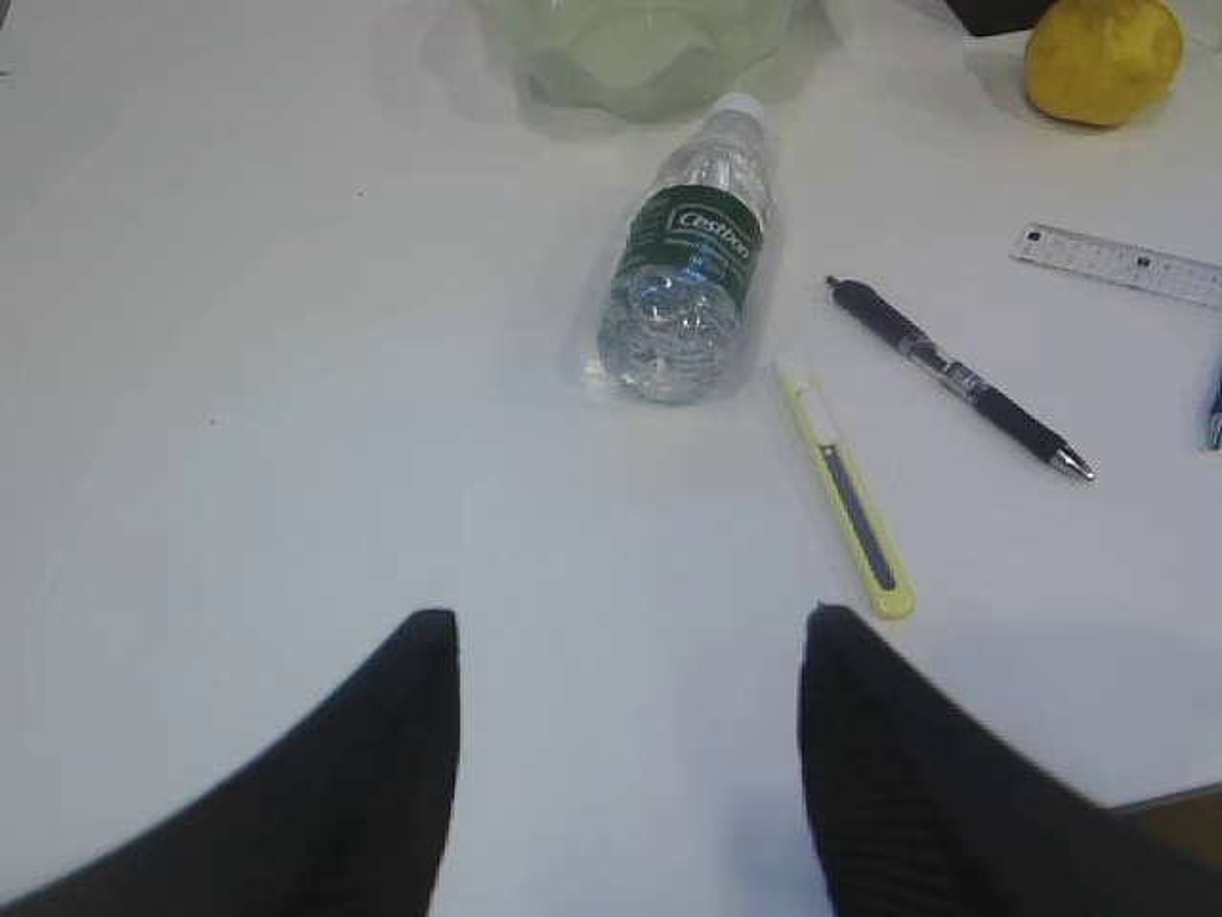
right or left: where does the pear have to go to get to the bottle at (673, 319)?
=> left
which way does the pear move in the image to get to the bottle, up or down?
=> down
Is the bottle thinner than 3 cm across?
=> nope
